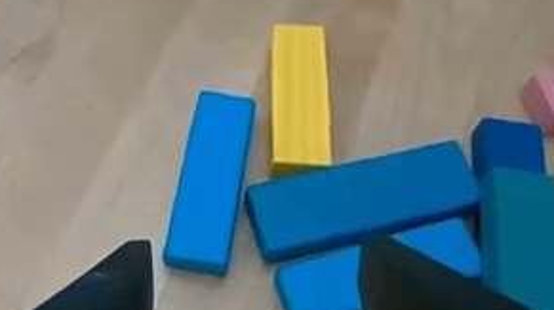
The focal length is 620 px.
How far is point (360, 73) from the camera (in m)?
0.285
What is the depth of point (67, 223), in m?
0.248
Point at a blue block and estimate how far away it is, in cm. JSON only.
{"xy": [195, 250], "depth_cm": 22.8}
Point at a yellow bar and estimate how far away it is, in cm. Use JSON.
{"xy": [299, 58], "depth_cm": 27.2}
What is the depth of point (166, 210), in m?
0.251
